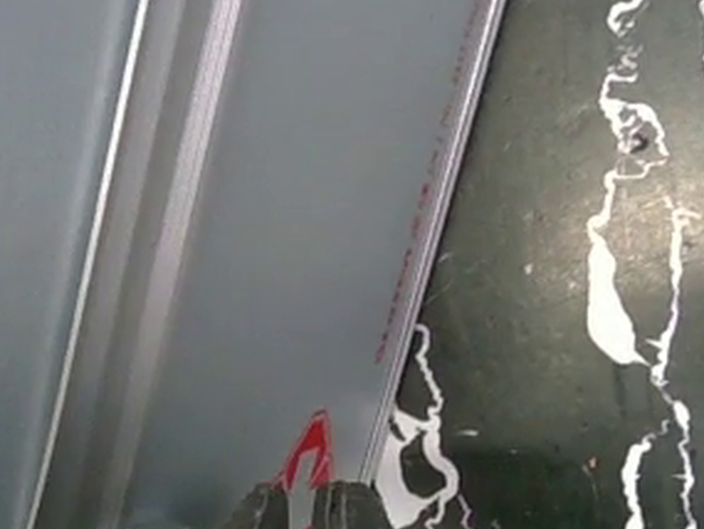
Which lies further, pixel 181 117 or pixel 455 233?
pixel 455 233

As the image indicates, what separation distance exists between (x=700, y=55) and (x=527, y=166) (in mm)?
39

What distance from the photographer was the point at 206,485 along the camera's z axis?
134 millimetres

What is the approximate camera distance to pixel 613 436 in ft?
0.657

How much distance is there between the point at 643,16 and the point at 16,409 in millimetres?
155

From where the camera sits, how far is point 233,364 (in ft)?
0.437

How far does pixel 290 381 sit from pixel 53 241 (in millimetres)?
71

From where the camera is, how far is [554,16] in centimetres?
20.7

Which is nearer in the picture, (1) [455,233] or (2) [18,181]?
(2) [18,181]

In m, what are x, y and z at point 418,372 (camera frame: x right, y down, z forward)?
(0.015, 0.024, 0.215)

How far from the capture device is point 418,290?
0.211 m

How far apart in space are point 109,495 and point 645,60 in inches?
5.59

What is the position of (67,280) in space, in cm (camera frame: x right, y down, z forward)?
(-2.7, 0.2, 9.3)

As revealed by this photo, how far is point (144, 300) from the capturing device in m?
0.107

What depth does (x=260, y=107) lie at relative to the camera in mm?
121

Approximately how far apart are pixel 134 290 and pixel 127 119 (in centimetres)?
1.9

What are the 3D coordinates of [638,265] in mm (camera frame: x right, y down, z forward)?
(58, 0, 199)

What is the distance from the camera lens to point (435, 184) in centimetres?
20.1

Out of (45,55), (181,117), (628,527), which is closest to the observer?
(45,55)

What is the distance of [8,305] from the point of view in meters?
0.086

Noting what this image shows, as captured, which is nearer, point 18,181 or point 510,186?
point 18,181

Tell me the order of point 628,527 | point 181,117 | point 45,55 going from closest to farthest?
point 45,55, point 181,117, point 628,527

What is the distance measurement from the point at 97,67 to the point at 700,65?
142 mm
